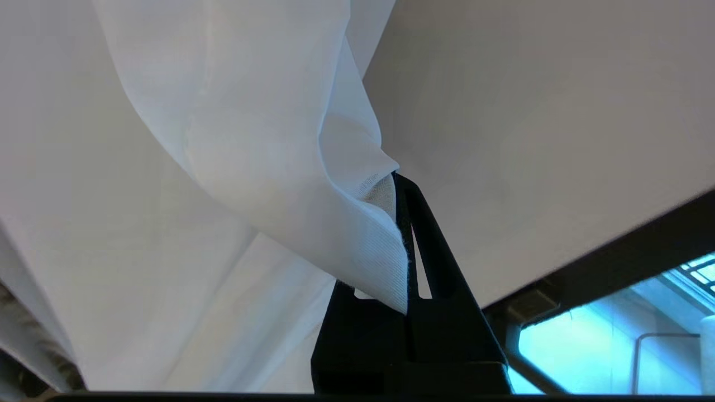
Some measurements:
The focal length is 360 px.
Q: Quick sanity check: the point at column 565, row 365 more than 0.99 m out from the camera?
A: yes
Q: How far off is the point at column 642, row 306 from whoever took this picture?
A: Roughly 1.90 m.
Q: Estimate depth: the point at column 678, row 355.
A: Around 1.73 m.
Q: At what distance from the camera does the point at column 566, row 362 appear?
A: Roughly 1.69 m from the viewpoint.
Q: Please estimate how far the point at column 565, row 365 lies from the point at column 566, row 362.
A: My estimate is 0.02 m.
